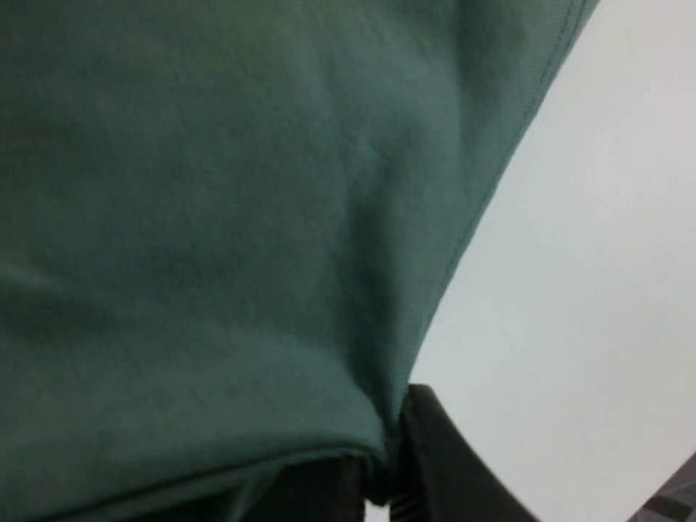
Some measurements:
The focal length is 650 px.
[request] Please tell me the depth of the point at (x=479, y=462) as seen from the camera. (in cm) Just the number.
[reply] 8.7
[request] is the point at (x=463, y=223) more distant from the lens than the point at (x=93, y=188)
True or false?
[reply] true
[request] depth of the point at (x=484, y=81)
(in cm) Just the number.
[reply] 15.2
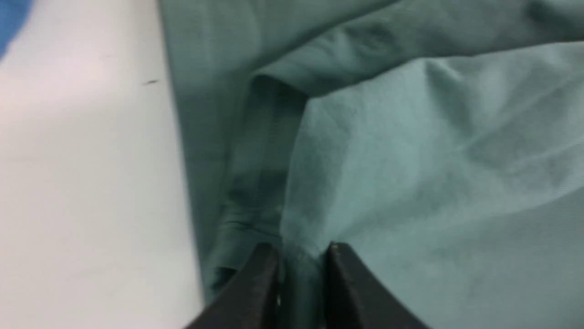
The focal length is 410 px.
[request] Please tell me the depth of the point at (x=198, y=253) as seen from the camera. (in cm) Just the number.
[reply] 22.0
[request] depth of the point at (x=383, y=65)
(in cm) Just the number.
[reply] 19.3
